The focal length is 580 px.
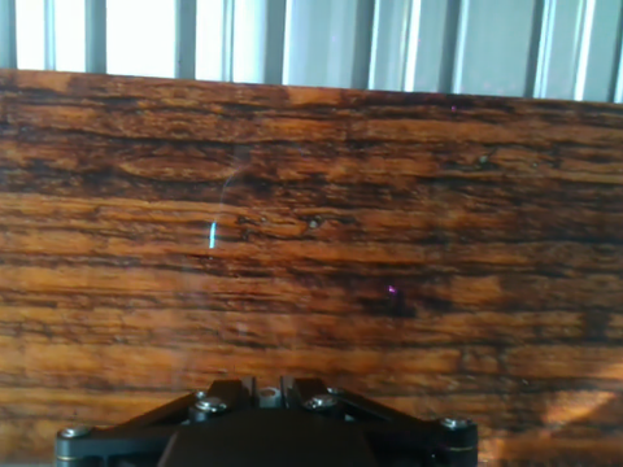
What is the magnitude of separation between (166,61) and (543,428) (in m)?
0.26

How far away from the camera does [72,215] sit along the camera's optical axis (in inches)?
10.72

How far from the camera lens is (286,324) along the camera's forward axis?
0.29 meters

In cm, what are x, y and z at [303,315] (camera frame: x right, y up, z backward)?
(-0.4, -4.1, -29.0)

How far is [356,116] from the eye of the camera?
274 millimetres

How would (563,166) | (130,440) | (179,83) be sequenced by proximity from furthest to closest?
(563,166)
(179,83)
(130,440)

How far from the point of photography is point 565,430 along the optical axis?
1.026ft

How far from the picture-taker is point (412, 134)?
10.94 inches

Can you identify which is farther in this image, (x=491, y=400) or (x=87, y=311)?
(x=491, y=400)

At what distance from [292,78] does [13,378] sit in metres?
0.20

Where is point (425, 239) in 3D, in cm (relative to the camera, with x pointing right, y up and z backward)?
(5.5, -0.3, -28.8)

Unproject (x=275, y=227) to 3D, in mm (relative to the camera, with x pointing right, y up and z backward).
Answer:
(-17, 3, -281)

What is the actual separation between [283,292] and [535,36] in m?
0.17

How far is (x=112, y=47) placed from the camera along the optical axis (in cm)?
26.2

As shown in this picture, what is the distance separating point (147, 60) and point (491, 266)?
191 mm

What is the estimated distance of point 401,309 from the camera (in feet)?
0.96

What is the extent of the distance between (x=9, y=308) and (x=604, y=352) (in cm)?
29.5

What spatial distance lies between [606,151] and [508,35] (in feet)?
0.24

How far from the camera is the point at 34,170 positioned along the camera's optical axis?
267 millimetres

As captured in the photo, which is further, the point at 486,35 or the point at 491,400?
the point at 491,400

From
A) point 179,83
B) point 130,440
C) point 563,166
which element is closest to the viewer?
point 130,440

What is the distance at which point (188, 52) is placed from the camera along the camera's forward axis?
26.5 centimetres
